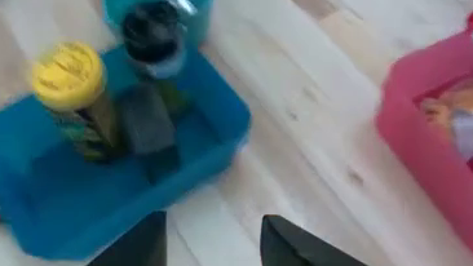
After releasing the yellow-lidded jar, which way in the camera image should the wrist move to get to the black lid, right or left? Right.
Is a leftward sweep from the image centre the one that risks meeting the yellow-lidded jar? Yes.
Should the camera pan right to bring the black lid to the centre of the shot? No.
